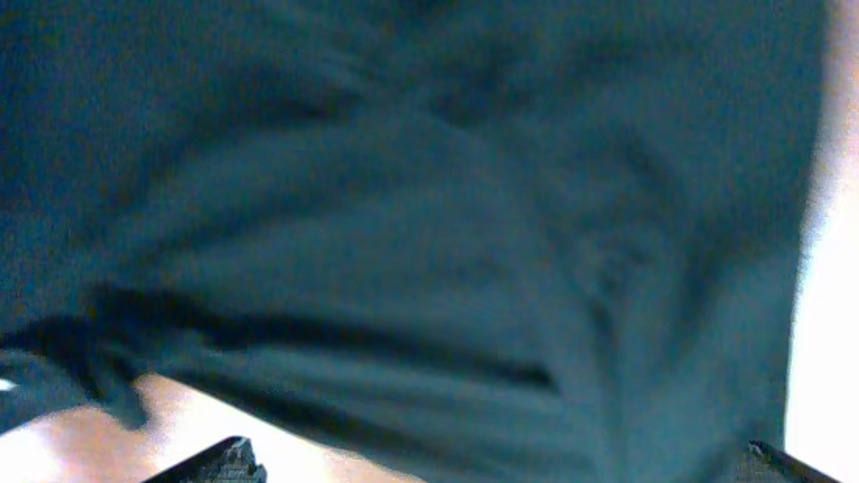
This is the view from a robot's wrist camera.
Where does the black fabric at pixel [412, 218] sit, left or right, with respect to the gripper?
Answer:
left
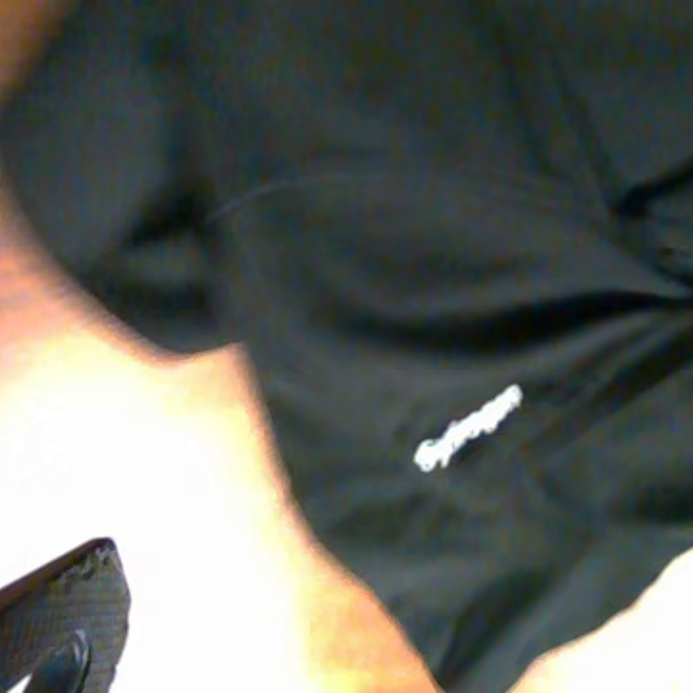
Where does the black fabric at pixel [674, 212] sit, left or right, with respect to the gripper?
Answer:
right
